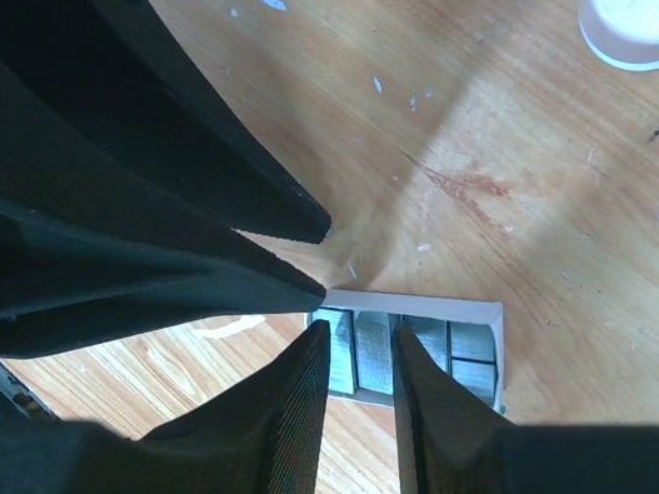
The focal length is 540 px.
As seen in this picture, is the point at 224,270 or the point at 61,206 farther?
the point at 224,270

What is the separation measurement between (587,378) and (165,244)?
112 mm

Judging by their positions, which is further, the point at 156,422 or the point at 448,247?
the point at 156,422

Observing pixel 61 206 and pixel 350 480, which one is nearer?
pixel 61 206

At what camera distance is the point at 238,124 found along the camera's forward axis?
0.131m

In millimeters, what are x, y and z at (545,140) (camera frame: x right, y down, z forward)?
(53, -26, 128)

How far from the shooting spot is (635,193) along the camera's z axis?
0.121 m

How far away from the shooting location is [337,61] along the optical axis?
148 mm

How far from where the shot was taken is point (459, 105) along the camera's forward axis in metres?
0.135

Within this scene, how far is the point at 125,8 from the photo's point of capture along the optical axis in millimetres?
106

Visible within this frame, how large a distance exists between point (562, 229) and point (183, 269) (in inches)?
3.60

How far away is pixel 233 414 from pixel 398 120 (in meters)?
0.091

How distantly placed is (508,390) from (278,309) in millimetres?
70

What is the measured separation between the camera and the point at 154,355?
0.704 feet

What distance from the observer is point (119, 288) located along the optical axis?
0.117 meters

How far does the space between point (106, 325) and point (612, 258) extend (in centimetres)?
12.5

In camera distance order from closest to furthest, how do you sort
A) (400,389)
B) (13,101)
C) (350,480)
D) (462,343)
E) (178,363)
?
(13,101) < (400,389) < (462,343) < (350,480) < (178,363)

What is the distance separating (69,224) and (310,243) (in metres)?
0.084

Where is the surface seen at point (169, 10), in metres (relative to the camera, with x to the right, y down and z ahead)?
(-0.047, -0.071, 0.168)

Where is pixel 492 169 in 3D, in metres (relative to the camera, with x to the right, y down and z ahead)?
(0.042, -0.020, 0.136)

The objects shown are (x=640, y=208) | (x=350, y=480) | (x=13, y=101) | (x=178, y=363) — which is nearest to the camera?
(x=13, y=101)

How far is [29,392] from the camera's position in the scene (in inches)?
10.71

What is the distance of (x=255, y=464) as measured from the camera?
0.064 metres
